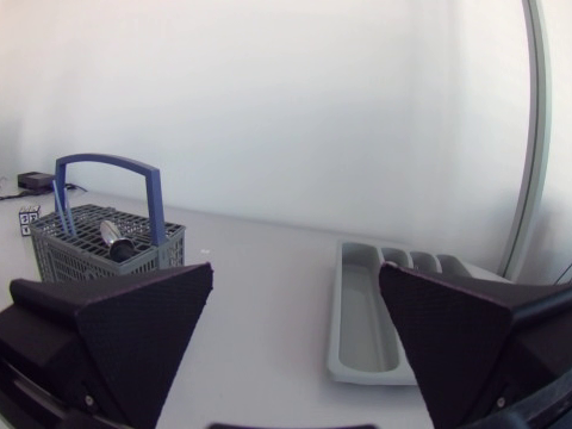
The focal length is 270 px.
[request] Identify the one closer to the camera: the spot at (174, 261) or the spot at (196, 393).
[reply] The spot at (196, 393)
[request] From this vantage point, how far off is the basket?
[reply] 257 millimeters
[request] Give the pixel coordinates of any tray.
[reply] (368, 324)
